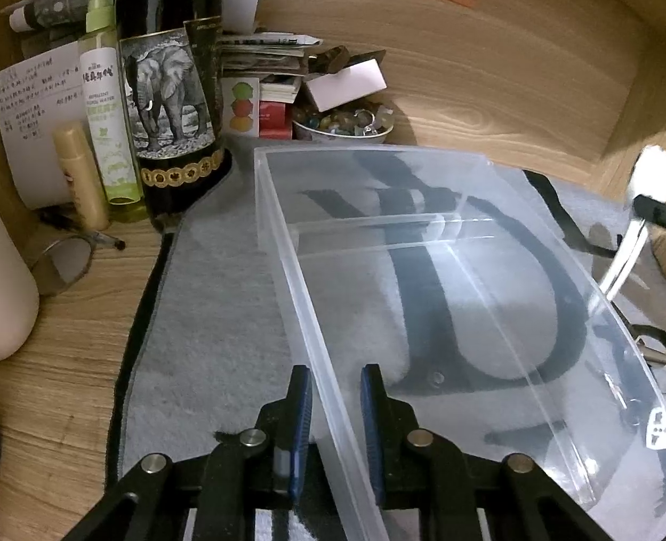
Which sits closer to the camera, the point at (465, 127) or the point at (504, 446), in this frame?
point at (504, 446)
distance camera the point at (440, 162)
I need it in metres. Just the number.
0.211
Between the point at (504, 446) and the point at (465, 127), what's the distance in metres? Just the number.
0.387
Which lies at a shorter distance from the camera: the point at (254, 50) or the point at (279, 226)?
point at (279, 226)
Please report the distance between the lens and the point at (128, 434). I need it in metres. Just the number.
0.131
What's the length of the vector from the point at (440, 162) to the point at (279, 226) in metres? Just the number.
0.132
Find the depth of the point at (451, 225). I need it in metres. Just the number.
0.250
